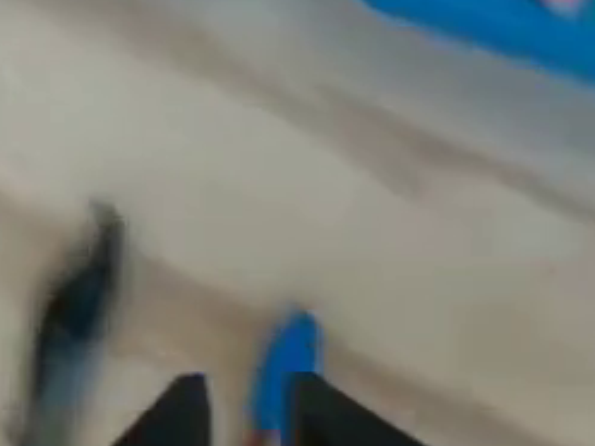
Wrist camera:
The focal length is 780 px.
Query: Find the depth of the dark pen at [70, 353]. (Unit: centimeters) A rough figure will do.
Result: The depth is 15 centimeters.
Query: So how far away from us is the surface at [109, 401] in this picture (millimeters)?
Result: Its depth is about 156 millimeters.
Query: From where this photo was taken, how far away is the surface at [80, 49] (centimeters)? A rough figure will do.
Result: Looks like 16 centimeters.
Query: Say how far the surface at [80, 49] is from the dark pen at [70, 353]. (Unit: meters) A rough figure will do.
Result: Around 0.06 meters.
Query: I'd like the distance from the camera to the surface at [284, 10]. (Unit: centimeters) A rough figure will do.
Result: It's 16 centimeters away.
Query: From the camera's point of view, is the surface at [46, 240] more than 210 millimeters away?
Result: No
